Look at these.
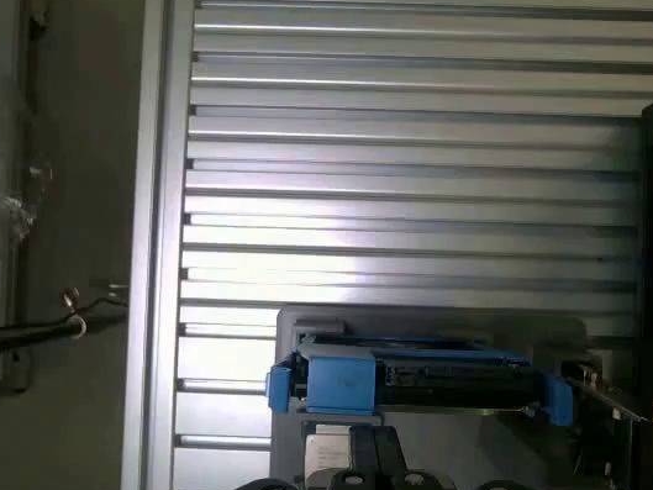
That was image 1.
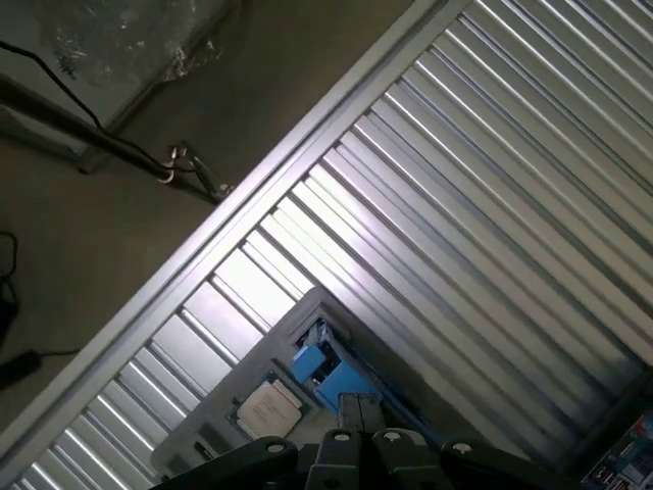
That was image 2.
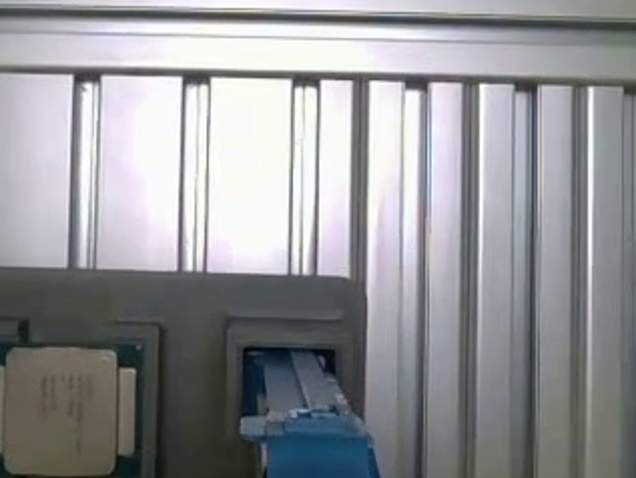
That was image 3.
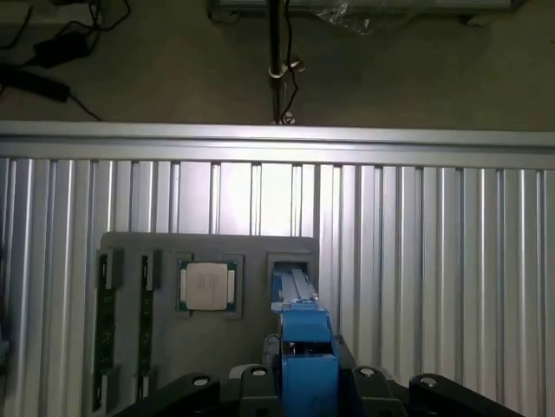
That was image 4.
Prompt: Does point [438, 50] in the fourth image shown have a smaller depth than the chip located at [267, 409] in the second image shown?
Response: No.

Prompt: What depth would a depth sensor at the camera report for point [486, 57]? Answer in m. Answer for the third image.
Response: 0.291 m.

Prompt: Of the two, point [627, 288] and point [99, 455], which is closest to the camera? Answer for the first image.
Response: Point [627, 288].

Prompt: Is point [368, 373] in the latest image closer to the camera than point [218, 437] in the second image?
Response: Yes.

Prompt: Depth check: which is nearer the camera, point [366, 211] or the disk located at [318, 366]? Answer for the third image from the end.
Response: The disk located at [318, 366].

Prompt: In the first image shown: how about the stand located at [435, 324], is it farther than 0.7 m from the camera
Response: No.

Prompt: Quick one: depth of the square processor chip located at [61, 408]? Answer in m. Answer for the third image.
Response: 0.254 m.

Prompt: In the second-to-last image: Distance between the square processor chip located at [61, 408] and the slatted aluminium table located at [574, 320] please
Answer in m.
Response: 0.182 m.

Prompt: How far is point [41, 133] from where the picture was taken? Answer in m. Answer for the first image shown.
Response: 1.176 m.

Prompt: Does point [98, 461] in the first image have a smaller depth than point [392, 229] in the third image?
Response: No.

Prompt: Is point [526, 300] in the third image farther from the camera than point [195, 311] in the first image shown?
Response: No.

